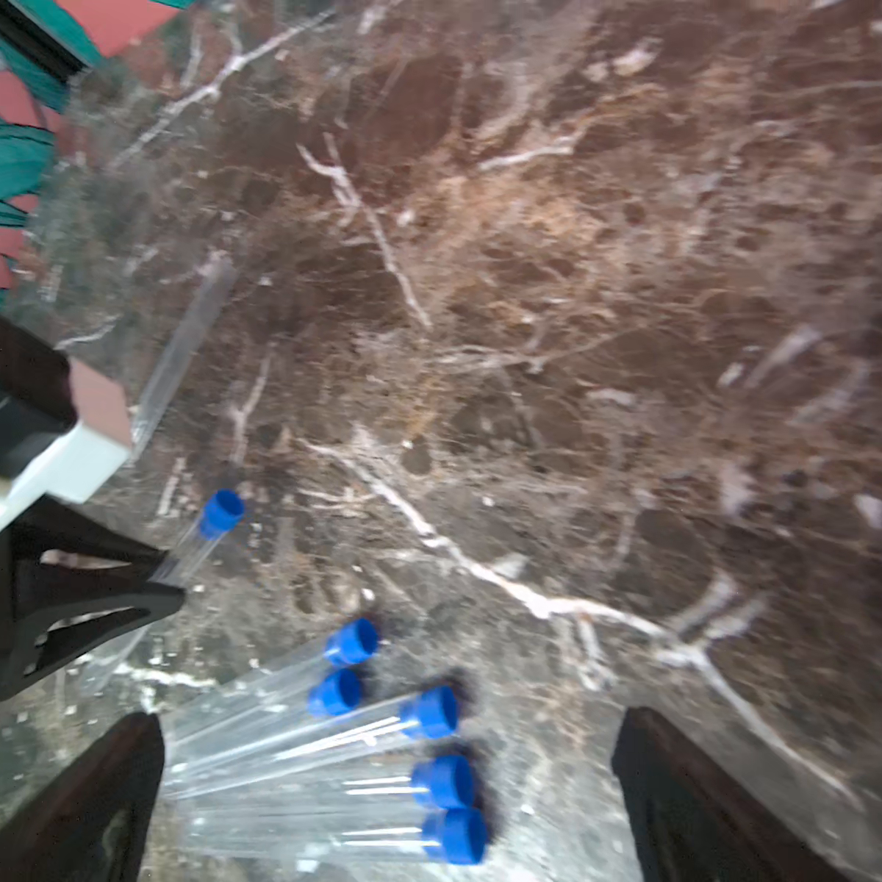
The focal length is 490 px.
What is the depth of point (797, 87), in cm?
16.5
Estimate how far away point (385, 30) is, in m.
0.287
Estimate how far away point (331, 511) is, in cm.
23.9
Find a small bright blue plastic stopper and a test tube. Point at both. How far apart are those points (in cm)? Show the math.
Small bright blue plastic stopper: pixel (336, 693), depth ≈ 20.2 cm
Test tube: pixel (400, 834), depth ≈ 19.0 cm
Gap across the image ≈ 5.2 cm
Depth gap = 20.2 − 19.0 = 1.2 cm
Total distance = √(gap across the image² + depth gap²) = √(5.2² + 1.2²) = 5.3 cm
